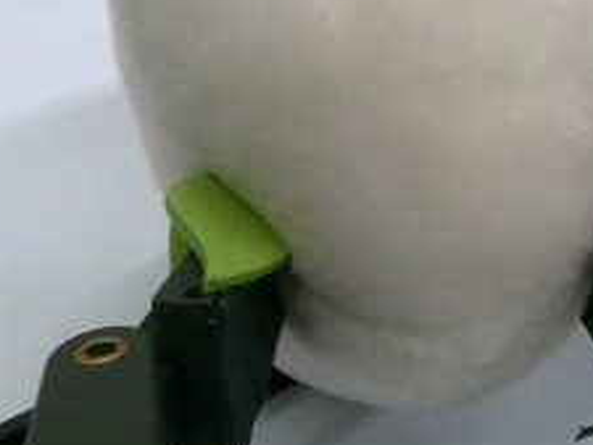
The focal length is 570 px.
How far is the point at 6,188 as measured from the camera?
18.8 centimetres

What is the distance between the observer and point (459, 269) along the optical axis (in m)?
0.081

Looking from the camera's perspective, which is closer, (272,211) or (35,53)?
(272,211)

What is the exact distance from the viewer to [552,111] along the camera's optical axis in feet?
0.285

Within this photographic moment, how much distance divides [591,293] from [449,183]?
3.1 centimetres

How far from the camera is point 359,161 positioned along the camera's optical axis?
0.299 ft

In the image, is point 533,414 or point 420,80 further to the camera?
point 533,414

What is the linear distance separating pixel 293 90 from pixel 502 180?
0.119 feet

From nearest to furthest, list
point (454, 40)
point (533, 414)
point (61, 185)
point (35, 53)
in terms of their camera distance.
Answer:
point (454, 40) → point (533, 414) → point (61, 185) → point (35, 53)

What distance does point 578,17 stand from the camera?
8.4cm

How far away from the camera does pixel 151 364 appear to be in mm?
68

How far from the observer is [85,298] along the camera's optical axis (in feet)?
0.538

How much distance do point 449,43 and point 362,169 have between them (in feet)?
0.078

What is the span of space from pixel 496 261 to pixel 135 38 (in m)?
0.063

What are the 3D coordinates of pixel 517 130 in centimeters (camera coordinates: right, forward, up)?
(3.5, 8.6, 1.5)

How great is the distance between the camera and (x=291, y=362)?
104 mm

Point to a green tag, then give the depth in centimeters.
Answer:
(222, 235), 8.4 centimeters

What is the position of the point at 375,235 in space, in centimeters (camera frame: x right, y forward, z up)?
(1.4, 9.7, -0.2)
